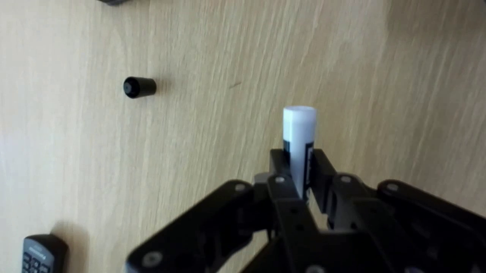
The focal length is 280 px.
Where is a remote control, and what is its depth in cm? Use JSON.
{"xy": [44, 247], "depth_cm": 32.3}
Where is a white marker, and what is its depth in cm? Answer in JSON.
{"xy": [299, 115], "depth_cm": 14.9}
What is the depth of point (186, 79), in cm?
24.8
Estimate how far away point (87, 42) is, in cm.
27.9
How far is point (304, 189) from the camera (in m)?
0.16
